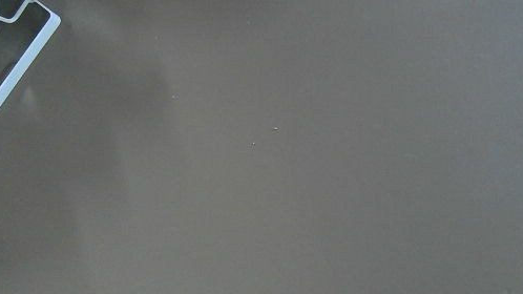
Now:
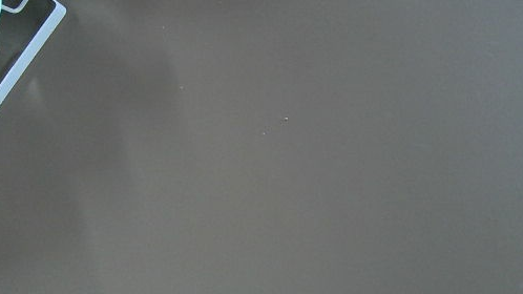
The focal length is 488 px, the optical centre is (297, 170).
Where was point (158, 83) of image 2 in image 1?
[150, 93]
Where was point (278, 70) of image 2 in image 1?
[269, 81]
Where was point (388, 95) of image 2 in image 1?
[376, 105]
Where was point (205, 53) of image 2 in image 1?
[197, 63]
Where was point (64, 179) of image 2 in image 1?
[58, 186]
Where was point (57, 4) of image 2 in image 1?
[51, 14]
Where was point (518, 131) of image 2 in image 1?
[503, 142]
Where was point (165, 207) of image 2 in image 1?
[157, 214]
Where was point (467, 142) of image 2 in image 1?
[453, 152]
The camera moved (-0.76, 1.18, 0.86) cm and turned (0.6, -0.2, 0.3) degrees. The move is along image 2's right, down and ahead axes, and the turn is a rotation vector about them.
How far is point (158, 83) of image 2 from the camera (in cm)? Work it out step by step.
Same point in image 1: (150, 93)
Lens distortion: small
Corrected for the turn = (150, 93) rotated by (-0.6, 0.2, -0.3) degrees = (152, 99)
Parallax in y = 99 - 83 = 16 px
Pixels from centre = 99 - 170 = -71 px
Depth = (focal length · move down - pixels from centre · move ahead) / parallax = (488 · 1.18 - (-71) · 0.86) / 16 = (575.84 - (-61.06)) / 16 = 636.9 / 16 = 39.8 cm
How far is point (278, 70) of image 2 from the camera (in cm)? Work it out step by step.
Same point in image 1: (269, 81)
Lens distortion: small
Corrected for the turn = (269, 81) rotated by (-0.6, 0.2, -0.3) degrees = (270, 86)
Parallax in y = 86 - 70 = 16 px
Pixels from centre = 86 - 170 = -84 px
Depth = (focal length · move down - pixels from centre · move ahead) / parallax = (488 · 1.18 - (-84) · 0.86) / 16 = (575.84 - (-72.24)) / 16 = 648.08 / 16 = 40.5 cm
